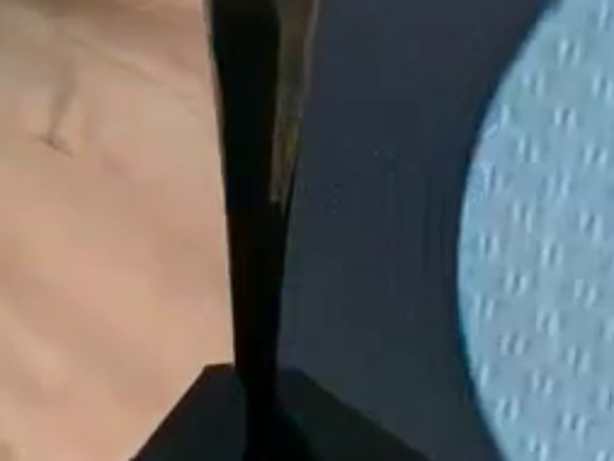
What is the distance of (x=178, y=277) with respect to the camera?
31.8 centimetres

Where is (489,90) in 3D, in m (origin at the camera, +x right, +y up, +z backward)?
(0.051, 0.040, -0.238)

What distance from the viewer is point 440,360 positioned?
0.246 meters

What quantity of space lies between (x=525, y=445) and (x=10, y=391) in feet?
0.869

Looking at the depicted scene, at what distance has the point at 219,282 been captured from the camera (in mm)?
305

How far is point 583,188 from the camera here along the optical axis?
0.213 m

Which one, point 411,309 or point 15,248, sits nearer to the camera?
point 411,309

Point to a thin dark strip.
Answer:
(246, 192)

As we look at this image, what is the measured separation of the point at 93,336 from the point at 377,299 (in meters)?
0.151

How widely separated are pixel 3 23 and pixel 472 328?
0.925 feet

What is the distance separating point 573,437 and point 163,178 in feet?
0.608

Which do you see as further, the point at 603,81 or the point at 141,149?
the point at 141,149

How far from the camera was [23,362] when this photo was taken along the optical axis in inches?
14.81

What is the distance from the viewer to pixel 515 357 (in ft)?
0.733

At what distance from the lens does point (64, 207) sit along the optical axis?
358mm

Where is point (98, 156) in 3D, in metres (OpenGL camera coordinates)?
(-0.094, 0.033, -0.344)

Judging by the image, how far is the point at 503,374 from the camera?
226mm

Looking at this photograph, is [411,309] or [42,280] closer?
[411,309]
